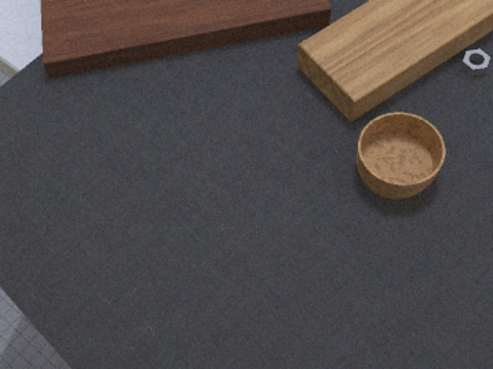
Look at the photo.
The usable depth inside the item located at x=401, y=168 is 2.1 centimetres.
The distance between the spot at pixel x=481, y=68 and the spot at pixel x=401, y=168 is 9.5 centimetres.
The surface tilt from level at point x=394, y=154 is 0 deg.
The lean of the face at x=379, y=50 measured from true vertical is 90 deg.
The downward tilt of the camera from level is 63 deg.
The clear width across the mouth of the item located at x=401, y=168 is 4.9 centimetres.
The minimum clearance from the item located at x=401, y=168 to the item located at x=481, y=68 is 6.5 centimetres.
